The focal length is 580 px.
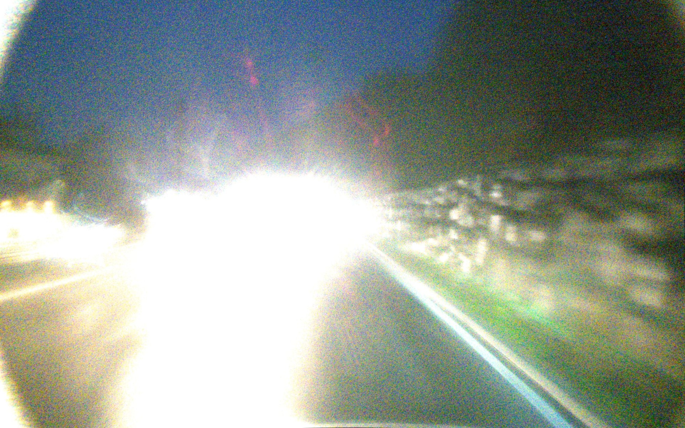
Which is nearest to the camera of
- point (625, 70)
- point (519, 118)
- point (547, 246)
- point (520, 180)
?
point (547, 246)

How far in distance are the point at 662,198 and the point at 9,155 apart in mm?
72529

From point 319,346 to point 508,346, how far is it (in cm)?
216

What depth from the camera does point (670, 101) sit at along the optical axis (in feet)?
39.9

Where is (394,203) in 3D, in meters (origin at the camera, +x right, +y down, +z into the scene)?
(2.32, -0.35, 28.71)

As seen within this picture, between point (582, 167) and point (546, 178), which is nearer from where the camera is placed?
point (582, 167)

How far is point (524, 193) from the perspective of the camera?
9.54 m

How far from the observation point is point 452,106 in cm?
3649

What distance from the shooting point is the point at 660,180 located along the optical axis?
5.49 metres

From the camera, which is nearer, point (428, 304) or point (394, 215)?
point (428, 304)

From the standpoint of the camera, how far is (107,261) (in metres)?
16.1

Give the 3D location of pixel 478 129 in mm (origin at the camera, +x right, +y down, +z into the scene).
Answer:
(6745, -4004, 29891)

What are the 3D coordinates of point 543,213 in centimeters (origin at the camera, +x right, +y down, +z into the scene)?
(288, 4, 851)

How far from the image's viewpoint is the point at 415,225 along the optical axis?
2101 cm

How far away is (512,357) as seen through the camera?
6176mm

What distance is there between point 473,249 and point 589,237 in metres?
5.47

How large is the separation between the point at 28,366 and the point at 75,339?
102 centimetres

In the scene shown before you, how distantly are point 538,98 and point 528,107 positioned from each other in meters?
0.73

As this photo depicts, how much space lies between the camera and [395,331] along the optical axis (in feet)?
24.8

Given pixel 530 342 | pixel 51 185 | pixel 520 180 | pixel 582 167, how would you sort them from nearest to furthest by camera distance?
1. pixel 530 342
2. pixel 582 167
3. pixel 520 180
4. pixel 51 185

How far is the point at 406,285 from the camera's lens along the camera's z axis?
1253 cm

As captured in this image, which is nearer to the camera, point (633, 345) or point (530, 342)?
point (633, 345)

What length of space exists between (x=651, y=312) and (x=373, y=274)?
937cm
